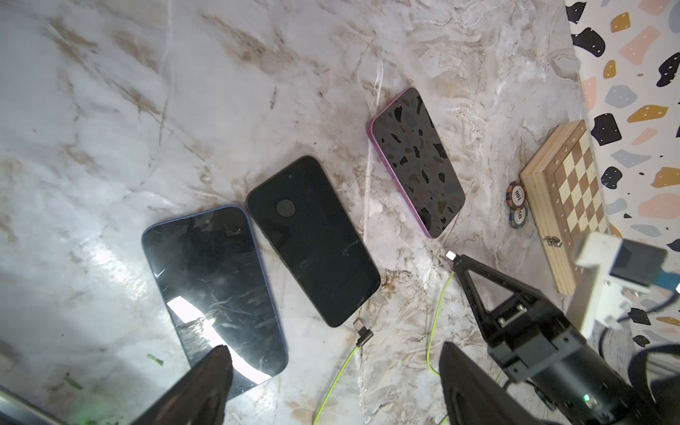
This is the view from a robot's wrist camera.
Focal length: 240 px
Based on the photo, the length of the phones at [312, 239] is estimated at 14 cm.
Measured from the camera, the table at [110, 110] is 16 cm away.
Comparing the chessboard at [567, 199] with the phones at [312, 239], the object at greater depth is the chessboard.
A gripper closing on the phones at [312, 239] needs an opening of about 7 cm.
